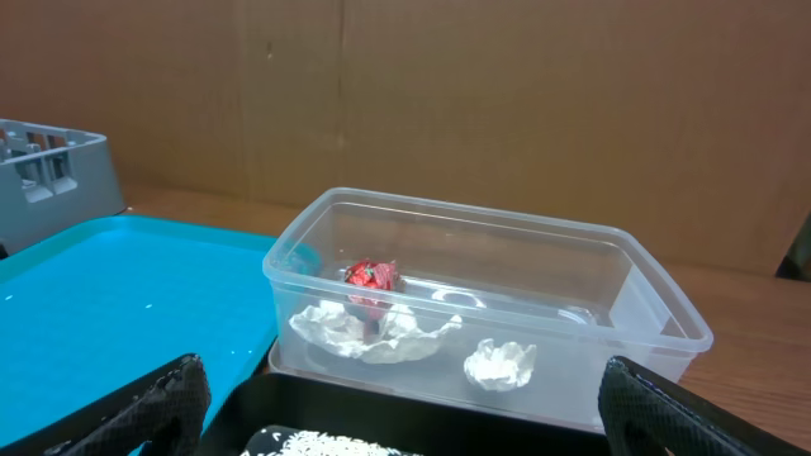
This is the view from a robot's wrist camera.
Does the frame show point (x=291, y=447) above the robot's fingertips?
no

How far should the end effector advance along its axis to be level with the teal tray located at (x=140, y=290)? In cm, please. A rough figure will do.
27

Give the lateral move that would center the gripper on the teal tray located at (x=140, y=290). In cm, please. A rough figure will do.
left: 27

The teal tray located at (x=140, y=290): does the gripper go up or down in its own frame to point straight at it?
down

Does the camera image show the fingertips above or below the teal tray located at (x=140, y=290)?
below

